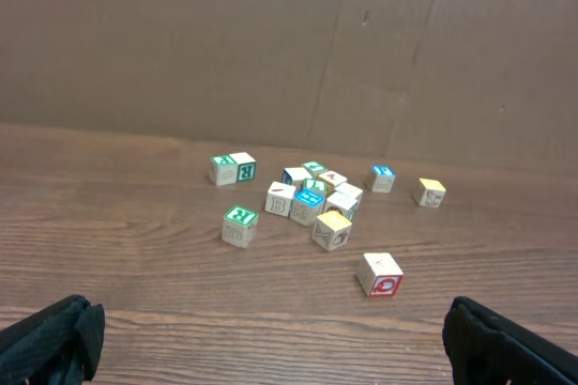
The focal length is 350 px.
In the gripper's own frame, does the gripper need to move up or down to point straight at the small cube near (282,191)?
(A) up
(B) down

(B)

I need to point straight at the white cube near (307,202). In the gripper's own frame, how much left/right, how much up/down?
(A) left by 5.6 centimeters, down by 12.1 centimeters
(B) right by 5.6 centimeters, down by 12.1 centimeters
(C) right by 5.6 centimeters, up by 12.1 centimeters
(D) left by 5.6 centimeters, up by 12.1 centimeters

(B)

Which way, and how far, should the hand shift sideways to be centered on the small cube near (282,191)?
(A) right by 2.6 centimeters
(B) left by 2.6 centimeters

(A)

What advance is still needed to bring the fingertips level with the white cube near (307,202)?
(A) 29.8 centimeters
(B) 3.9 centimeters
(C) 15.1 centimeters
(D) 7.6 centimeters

(A)

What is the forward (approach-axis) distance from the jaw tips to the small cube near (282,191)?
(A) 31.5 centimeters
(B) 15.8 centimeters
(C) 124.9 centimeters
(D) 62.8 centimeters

(A)

